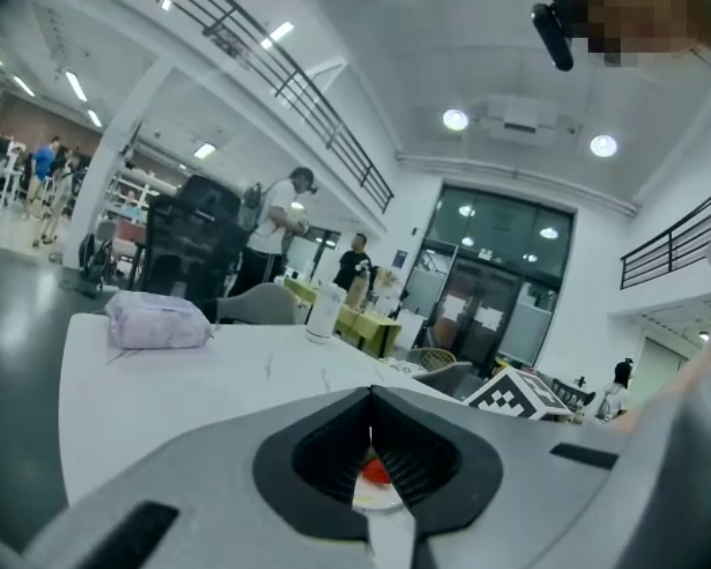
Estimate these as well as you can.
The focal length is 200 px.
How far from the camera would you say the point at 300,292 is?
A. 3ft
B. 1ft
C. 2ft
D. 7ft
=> D
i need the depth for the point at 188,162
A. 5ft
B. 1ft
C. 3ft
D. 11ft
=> D
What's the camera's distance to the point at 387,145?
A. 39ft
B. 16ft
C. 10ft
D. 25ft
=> B
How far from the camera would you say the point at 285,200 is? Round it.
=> 5ft
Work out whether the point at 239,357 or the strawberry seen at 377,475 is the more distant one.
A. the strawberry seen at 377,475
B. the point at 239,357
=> B
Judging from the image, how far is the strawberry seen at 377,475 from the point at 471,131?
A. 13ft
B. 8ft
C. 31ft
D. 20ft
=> D
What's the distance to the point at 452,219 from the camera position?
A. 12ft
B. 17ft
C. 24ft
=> B
